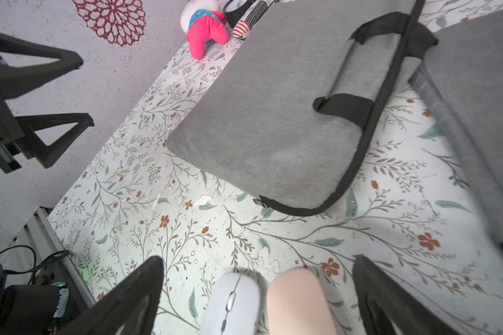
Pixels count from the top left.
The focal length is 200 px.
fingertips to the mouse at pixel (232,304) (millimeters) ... 130
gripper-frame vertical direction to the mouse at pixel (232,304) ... down
